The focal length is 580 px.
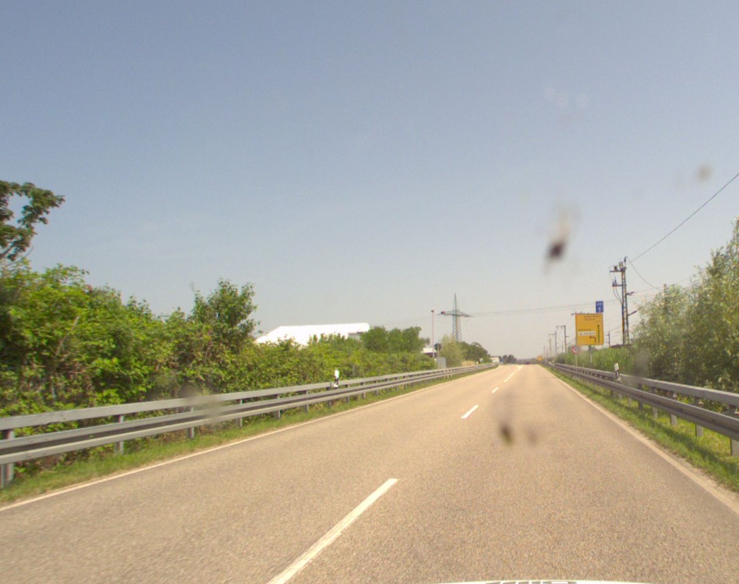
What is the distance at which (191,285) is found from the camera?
52.0 feet

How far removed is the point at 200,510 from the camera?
6342mm

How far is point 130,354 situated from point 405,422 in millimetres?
5749

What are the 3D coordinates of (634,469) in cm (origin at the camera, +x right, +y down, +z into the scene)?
(344, 227, 680)

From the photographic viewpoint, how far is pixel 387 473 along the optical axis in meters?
7.71

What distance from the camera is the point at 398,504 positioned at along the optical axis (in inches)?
236

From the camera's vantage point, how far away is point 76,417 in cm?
982

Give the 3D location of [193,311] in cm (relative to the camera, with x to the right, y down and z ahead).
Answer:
(-456, 64, 1791)

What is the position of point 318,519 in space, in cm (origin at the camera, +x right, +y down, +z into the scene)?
(-45, 214, 560)

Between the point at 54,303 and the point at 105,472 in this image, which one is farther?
the point at 54,303

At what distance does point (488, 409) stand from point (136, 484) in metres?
10.2

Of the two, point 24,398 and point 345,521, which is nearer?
point 345,521

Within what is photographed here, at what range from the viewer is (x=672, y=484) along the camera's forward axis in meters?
5.92

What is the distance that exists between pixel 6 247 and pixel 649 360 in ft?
62.8

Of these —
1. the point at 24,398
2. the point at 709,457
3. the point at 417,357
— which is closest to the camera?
the point at 709,457

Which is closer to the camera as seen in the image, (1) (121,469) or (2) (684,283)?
(1) (121,469)

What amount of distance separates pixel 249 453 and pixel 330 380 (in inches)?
542

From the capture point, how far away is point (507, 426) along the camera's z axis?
40.1 feet

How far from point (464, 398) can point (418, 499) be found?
1550 centimetres

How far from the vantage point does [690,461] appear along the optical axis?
6979 mm

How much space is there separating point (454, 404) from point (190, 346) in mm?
7925

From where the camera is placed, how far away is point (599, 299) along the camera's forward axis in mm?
41128

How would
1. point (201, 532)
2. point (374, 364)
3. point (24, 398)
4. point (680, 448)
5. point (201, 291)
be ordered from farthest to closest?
1. point (374, 364)
2. point (201, 291)
3. point (24, 398)
4. point (680, 448)
5. point (201, 532)
